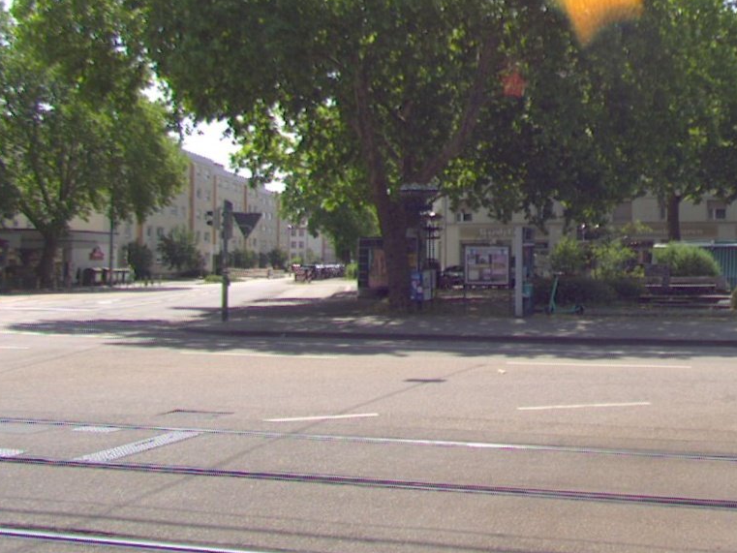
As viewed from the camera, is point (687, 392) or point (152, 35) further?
point (152, 35)

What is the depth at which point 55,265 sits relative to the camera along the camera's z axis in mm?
79969

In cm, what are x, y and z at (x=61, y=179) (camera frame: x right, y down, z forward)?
(-1966, -629, 6816)

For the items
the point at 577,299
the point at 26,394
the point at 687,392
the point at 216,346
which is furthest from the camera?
the point at 577,299

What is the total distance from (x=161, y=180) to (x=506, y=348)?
184 feet

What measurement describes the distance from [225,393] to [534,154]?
25.9 m

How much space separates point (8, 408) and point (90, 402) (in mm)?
758

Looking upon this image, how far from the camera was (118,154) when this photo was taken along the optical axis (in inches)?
2651

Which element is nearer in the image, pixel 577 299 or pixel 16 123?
pixel 577 299

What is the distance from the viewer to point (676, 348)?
18.2 m

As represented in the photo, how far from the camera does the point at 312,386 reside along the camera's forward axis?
12105 millimetres

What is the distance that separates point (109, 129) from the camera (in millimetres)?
69881

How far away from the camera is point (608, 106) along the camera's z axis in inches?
1329

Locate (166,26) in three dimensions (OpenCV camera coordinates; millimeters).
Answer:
(-4928, -6089, 25263)

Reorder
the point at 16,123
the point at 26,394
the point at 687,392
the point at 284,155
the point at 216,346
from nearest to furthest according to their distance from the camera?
the point at 687,392, the point at 26,394, the point at 216,346, the point at 284,155, the point at 16,123

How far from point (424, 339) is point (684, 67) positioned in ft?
38.1

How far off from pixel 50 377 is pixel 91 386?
1.51 metres

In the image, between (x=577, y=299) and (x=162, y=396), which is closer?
(x=162, y=396)

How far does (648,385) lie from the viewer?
11350 millimetres

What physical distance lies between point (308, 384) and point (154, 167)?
6039 centimetres

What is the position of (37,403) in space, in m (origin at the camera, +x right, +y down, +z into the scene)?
(-3.36, 1.27, 10.95)

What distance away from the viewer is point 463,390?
11279 millimetres

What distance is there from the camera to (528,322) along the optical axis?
76.7 ft
